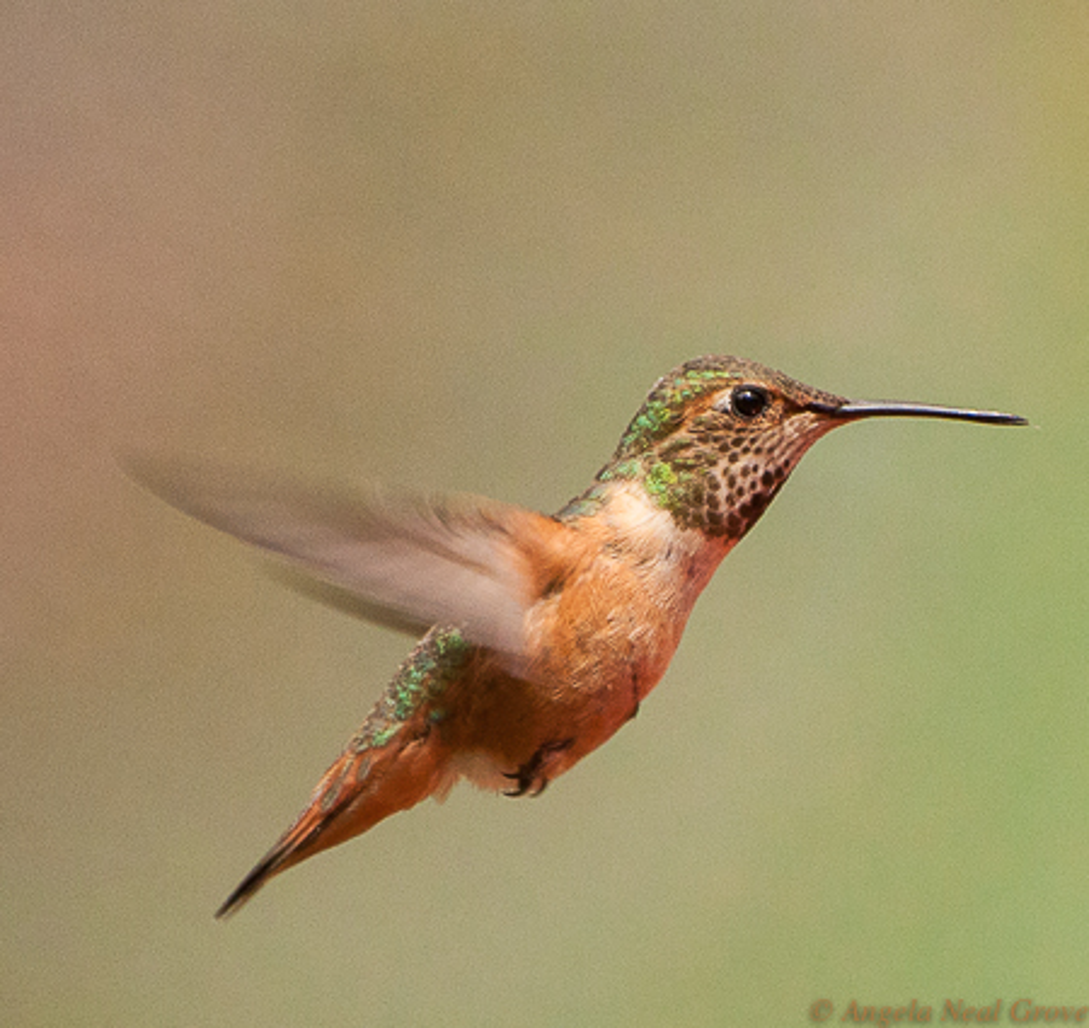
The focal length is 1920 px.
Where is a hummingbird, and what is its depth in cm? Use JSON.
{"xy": [528, 588], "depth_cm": 15.5}
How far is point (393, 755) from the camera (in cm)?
16.8
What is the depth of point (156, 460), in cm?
13.6
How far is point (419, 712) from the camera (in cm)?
16.8
